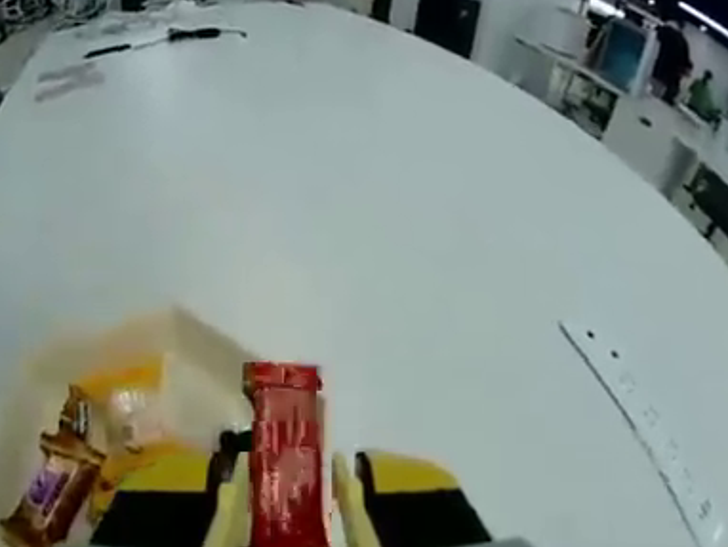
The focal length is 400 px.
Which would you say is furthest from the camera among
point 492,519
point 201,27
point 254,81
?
point 201,27

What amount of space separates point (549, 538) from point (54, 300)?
1.366 ft

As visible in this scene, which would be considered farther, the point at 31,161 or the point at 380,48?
the point at 380,48

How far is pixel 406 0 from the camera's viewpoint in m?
2.602

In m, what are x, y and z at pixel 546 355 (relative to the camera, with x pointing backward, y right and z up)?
(-0.322, 0.161, -0.069)

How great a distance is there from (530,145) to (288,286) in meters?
0.544

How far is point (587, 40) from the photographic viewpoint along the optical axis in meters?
1.920

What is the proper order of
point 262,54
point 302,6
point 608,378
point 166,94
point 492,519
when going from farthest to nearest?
point 302,6
point 262,54
point 166,94
point 608,378
point 492,519

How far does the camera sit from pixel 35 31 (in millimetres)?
3658

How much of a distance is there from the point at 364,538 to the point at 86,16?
6.200m

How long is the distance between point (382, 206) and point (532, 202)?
226 mm

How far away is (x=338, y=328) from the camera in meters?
0.298

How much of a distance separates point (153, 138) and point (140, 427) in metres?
0.404

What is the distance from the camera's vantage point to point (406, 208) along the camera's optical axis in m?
0.427

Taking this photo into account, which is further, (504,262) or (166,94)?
(166,94)

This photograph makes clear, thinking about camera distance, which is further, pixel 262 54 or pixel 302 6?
pixel 302 6

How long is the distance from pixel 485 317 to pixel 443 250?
83 millimetres

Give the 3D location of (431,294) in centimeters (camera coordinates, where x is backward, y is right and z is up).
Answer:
(-34.3, 5.9, -1.8)

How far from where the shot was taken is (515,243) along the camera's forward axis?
1.399 feet

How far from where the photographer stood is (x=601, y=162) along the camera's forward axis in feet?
2.293

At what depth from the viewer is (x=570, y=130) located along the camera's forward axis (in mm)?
796

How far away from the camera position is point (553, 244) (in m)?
0.441

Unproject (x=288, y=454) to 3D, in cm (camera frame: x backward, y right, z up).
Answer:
(-12.2, -2.3, -6.0)
